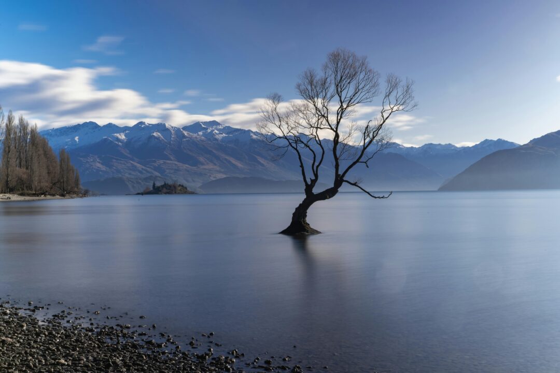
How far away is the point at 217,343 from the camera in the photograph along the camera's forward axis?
11953 mm

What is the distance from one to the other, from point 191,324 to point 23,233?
38069 mm

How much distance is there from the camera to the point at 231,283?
20766 mm

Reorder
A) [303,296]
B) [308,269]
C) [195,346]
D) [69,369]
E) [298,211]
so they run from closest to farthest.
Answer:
[69,369] < [195,346] < [303,296] < [308,269] < [298,211]

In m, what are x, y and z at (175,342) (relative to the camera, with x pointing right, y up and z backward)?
(-2.65, -3.95, -11.95)

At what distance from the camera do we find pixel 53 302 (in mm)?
16609

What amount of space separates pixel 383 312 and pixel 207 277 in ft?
31.7

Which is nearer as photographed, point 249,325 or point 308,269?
point 249,325

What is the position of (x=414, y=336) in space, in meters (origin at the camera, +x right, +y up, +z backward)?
(3.62, -4.06, -12.75)

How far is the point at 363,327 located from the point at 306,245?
2184 cm

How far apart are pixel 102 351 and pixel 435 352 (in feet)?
25.9

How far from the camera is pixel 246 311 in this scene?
613 inches

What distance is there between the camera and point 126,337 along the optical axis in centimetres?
1222

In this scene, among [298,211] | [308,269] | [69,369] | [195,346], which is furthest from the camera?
[298,211]

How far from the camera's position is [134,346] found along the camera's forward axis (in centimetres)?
1127

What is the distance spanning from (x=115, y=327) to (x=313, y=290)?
8.44 m

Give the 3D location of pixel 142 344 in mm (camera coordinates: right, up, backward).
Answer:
(-3362, -3868, -11523)

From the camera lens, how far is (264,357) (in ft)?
36.0

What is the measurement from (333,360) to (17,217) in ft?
231

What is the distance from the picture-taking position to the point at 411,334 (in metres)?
12.9

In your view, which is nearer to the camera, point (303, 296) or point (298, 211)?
point (303, 296)

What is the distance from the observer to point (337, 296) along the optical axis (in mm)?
17891

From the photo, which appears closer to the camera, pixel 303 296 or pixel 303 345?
pixel 303 345
